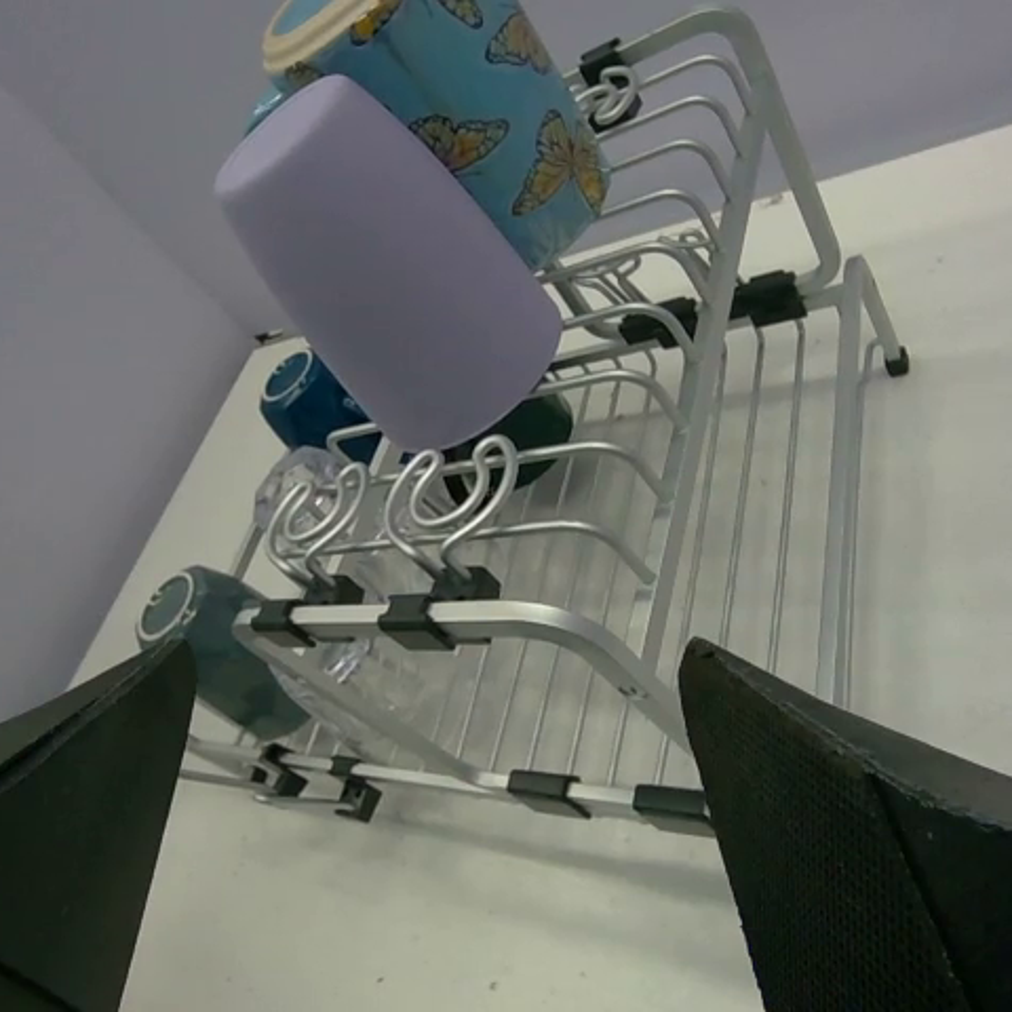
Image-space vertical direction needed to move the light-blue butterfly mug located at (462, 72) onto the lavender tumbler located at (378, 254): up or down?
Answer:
down
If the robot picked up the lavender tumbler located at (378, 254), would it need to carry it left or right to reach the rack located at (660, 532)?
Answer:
right
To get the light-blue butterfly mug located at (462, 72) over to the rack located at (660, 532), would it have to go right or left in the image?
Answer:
right
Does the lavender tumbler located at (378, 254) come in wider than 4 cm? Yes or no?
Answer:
yes
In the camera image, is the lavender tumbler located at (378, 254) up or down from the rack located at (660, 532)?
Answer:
up
